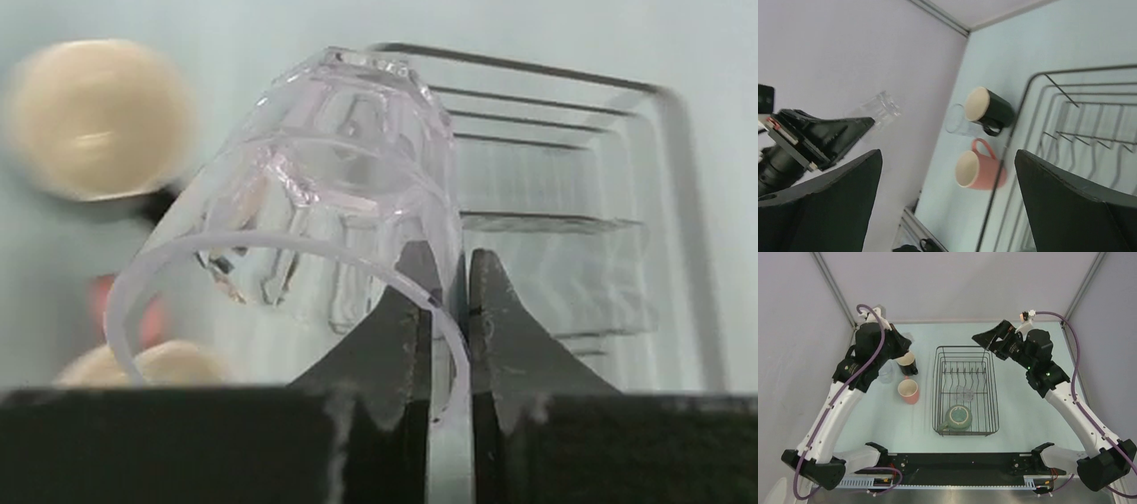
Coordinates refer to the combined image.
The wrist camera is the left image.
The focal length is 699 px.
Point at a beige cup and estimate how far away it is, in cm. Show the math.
Location: (95, 116)
Edge pixels: (90, 201), (104, 39)
Apparent size = sqrt((104 - 90)^2 + (201 - 39)^2) = 163 px
True size: about 8.2 cm
Distance from the camera = focal length * true size / apparent size = 699 * 8.2 / 163 = 35.2 cm
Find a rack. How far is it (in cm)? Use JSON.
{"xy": [598, 214], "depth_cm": 59.9}
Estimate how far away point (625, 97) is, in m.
0.650
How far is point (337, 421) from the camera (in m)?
0.038
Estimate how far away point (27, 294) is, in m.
0.397
